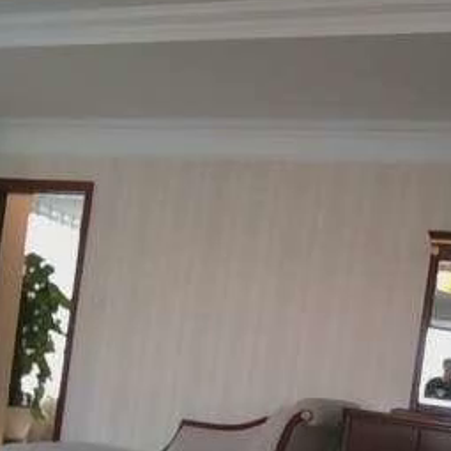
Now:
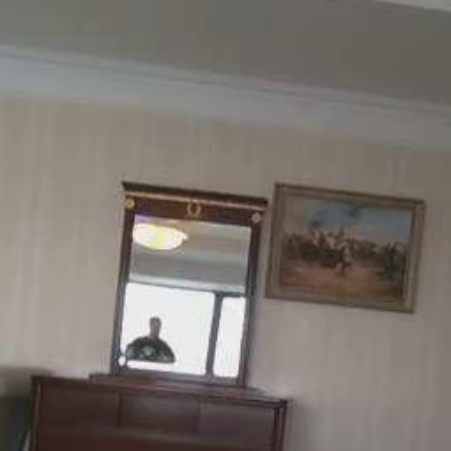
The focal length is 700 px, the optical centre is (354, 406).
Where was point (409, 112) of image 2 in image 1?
out of view
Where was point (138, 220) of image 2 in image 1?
[441, 266]
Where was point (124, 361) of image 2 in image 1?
[422, 399]
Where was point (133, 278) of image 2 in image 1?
[434, 320]
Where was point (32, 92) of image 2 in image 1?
[355, 158]
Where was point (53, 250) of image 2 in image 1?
[366, 296]
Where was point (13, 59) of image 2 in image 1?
[341, 131]
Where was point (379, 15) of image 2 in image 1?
out of view
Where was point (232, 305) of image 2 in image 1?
out of view
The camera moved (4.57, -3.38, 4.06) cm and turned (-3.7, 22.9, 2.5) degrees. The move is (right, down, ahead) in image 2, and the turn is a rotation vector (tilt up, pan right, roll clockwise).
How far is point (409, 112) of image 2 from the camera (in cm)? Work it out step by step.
Same point in image 1: out of view, so can't triangulate
Depth ≈ 367.5 cm
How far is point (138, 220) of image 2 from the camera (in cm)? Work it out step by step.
Same point in image 1: (441, 266)
Lens distortion: small
Corrected for the turn = (441, 266) rotated by (3.7, -22.9, -2.5) degrees = (147, 215)
Disparity in x = 147 - 138 = 9 px, too small to triangulate
Depth ≈ 354.7 cm
